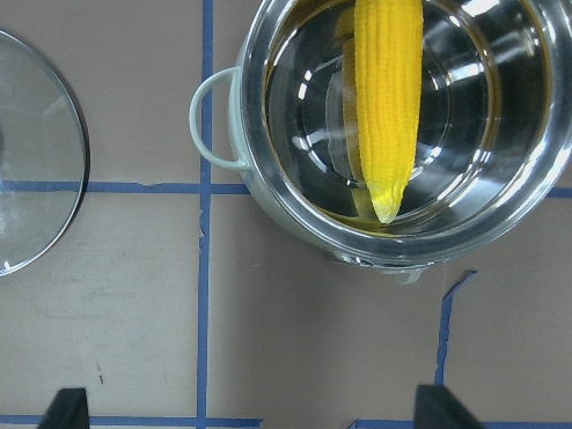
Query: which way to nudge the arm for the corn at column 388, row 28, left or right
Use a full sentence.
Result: To reach the corn at column 388, row 28, the hand has to go right.
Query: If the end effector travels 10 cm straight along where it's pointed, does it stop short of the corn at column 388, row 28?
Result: Yes
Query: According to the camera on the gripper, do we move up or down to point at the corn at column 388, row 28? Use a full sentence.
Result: In the wrist camera image, pointing straight at the corn at column 388, row 28 requires the gripper to move up.
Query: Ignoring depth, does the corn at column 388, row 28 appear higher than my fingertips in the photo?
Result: Yes.
